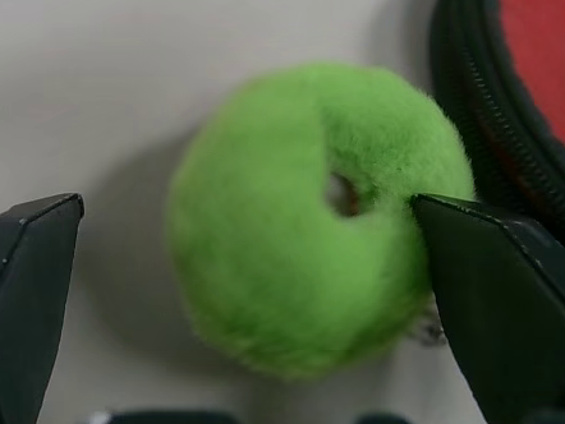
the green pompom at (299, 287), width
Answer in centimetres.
Approx. 4.9cm
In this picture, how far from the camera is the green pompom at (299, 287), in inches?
Approx. 3.2in
